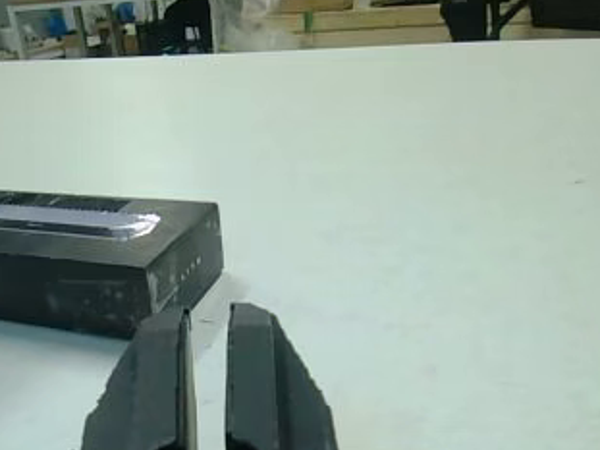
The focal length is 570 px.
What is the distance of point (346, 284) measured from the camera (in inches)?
7.10

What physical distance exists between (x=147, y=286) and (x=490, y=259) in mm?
107

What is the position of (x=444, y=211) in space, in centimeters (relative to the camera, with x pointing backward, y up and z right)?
(-22.6, 0.4, 5.2)

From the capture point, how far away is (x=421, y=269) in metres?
0.187

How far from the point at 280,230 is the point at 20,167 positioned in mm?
177

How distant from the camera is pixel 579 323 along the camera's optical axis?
0.158 meters

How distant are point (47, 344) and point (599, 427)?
0.137 meters

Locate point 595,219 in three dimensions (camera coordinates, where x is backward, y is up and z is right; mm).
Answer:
(-215, 0, 98)

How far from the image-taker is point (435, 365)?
0.469ft

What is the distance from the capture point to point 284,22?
301.0cm

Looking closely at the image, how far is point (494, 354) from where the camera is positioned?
0.480 feet

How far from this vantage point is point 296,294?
0.578 feet

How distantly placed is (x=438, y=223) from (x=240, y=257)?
72 mm

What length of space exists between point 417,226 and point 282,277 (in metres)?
0.056

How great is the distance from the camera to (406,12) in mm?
2850

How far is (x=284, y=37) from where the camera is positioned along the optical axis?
299.2 cm

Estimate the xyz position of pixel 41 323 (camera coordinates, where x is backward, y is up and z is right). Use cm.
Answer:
(-16.4, -2.9, -7.8)
